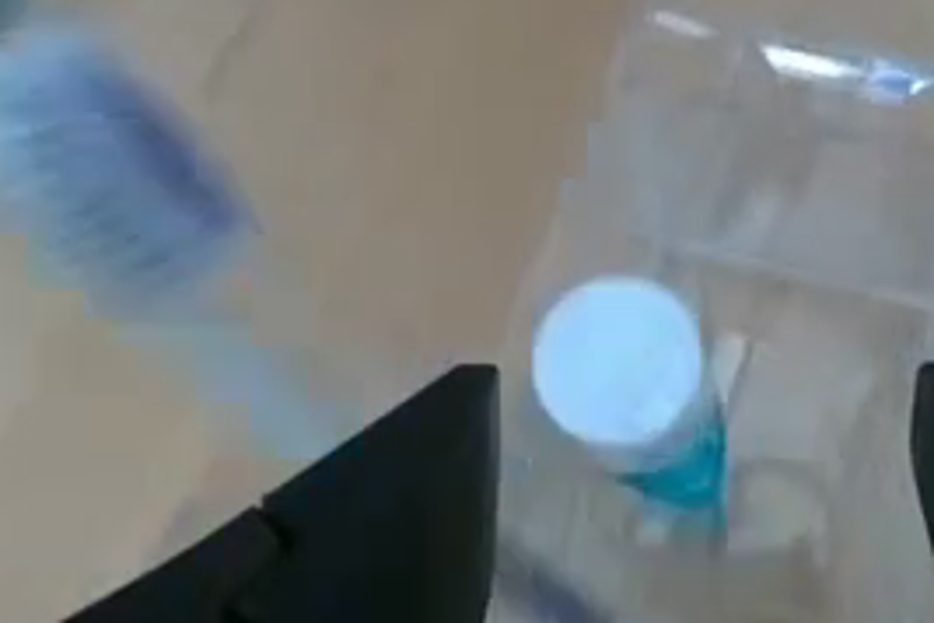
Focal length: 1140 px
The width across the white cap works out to 2.2 centimeters.
